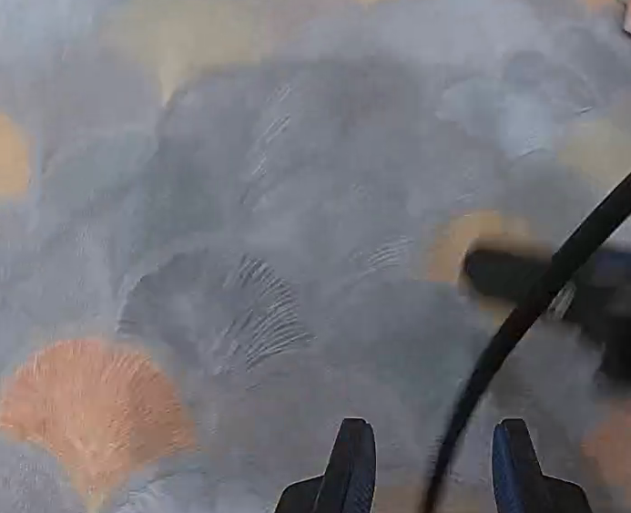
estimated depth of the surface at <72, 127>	16.7 cm.
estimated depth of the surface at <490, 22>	23.9 cm.
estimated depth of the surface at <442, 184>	19.8 cm.
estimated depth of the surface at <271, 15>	20.4 cm.
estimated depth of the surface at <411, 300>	17.8 cm.
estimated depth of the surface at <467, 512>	15.8 cm.
